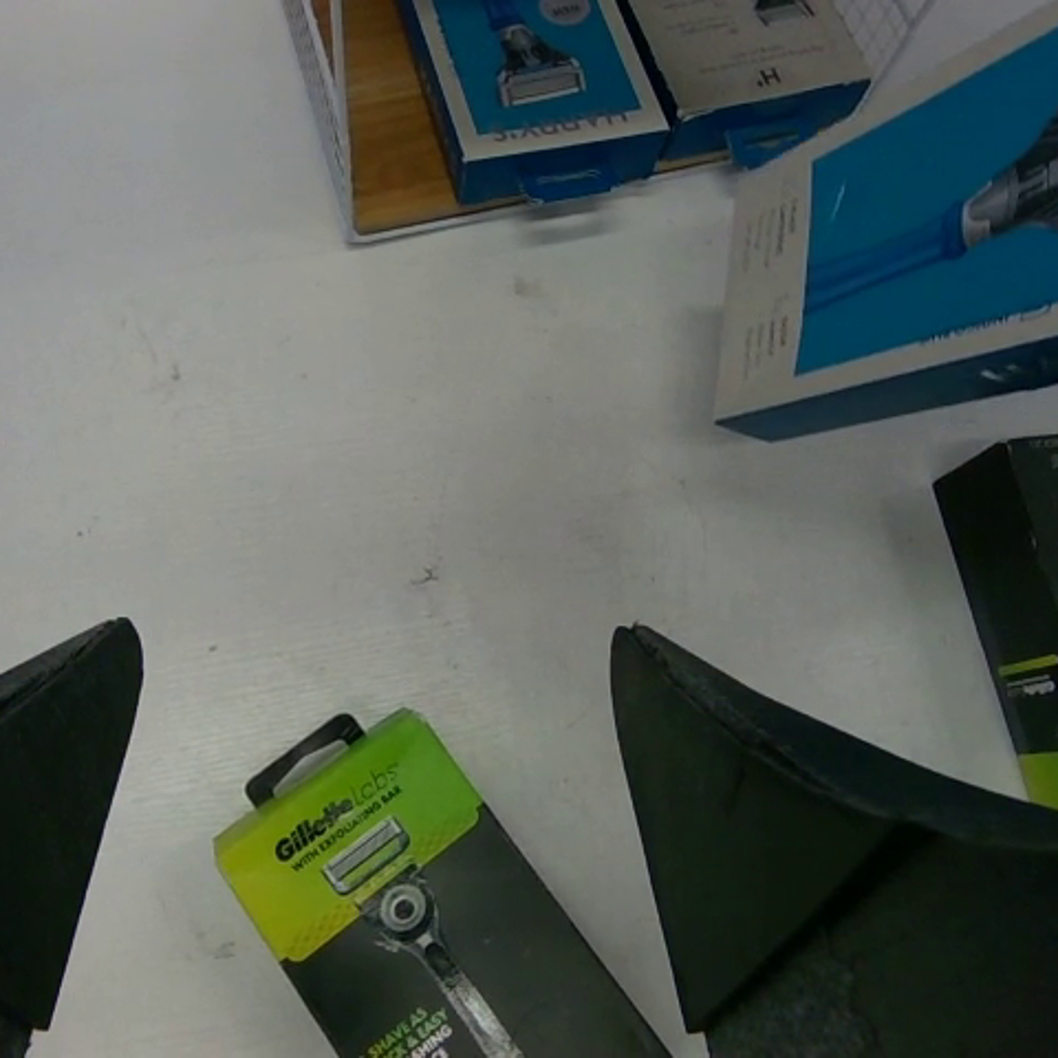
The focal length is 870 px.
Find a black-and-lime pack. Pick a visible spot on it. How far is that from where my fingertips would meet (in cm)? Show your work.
Where the fingertips would meet: at (378, 638), depth ≈ 14.9 cm
Black-and-lime pack: at (424, 946), depth ≈ 32.1 cm
Forward = object depth - fingertip depth = 32.1 - 14.9 = 17.2 cm
Right of the fingertips ≈ 1.1 cm
Down from the fingertips ≈ 13.4 cm
Total distance = √(forward² + right² + down²) = √(17.2² + 1.1² + 13.4²) = 21.8 cm
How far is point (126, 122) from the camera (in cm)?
50.2
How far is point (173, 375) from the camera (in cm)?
45.2
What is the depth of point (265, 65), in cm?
51.7
